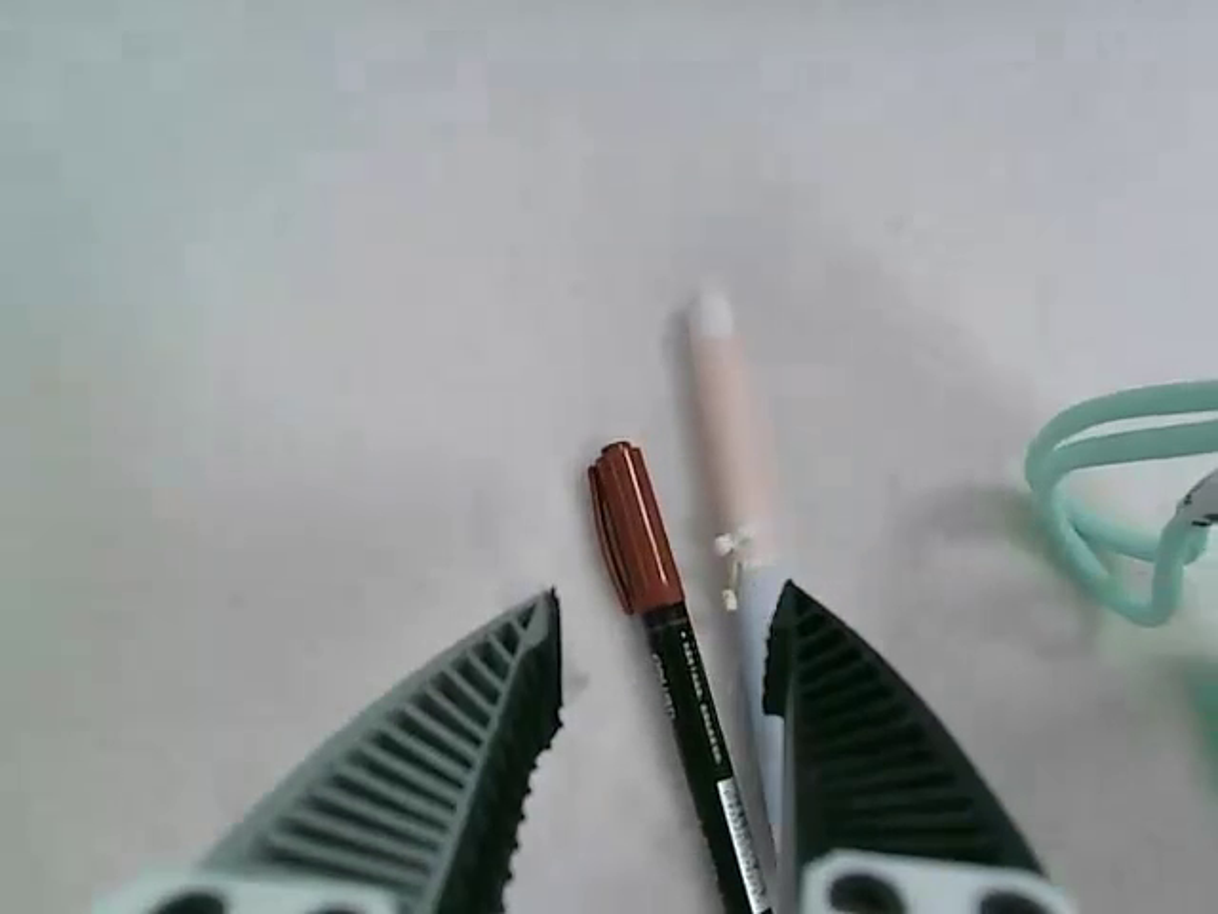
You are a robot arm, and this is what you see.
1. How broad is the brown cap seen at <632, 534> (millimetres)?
16 mm
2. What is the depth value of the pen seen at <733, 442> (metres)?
0.222 m
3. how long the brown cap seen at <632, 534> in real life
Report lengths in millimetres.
41 mm
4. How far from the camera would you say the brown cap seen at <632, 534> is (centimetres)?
20.7 cm
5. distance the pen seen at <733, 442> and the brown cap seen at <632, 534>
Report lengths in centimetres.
3.8 cm
